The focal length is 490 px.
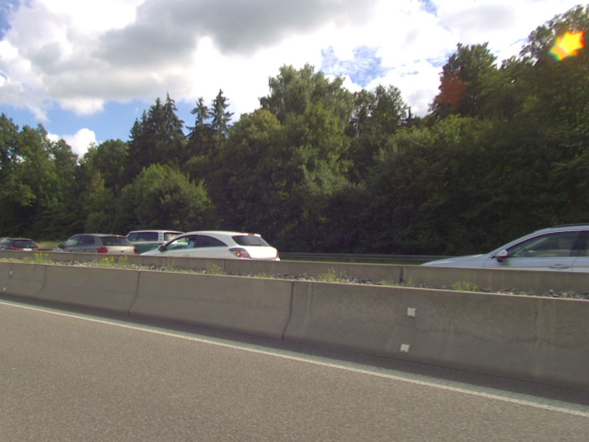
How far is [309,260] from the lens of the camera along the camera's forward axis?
837 cm

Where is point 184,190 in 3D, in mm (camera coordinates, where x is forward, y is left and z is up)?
(50083, 11406, 3126)

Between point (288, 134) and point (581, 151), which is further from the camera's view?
point (288, 134)

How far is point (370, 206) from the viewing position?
122 feet

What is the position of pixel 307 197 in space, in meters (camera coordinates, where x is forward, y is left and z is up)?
(40.36, -1.00, 1.85)

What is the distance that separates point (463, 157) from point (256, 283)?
28413mm

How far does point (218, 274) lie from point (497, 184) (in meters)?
27.9

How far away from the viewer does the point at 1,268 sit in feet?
40.0

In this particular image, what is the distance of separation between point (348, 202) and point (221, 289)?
32.5 metres

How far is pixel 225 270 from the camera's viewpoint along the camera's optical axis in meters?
9.31

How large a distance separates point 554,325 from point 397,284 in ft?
7.50

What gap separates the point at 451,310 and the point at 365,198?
3218cm

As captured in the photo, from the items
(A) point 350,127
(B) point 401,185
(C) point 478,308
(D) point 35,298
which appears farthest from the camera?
(A) point 350,127

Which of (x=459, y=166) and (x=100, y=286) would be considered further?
(x=459, y=166)

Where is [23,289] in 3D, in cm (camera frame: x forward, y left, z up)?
(1127, 657, -161)

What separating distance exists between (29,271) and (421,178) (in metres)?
27.1

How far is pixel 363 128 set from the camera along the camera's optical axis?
2966 inches

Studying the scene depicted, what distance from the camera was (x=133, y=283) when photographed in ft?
29.5

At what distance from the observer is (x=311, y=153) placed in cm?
4147

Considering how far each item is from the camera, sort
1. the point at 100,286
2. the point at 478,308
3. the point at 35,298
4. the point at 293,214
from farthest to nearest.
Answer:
the point at 293,214 > the point at 35,298 > the point at 100,286 > the point at 478,308

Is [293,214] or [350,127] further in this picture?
[350,127]

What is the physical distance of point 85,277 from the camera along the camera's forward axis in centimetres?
997

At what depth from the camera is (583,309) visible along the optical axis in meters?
5.15
